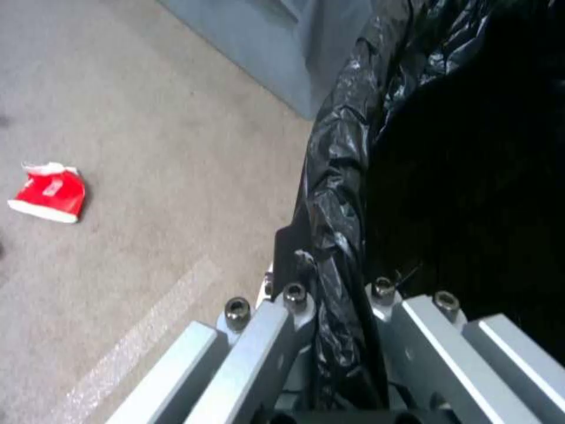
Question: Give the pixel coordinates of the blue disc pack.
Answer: I don't see a blue disc pack.

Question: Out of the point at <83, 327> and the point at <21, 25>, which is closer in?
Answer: The point at <83, 327>.

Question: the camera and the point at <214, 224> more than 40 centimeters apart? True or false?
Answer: True.

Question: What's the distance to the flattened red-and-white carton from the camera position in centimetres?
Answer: 57.6 centimeters.

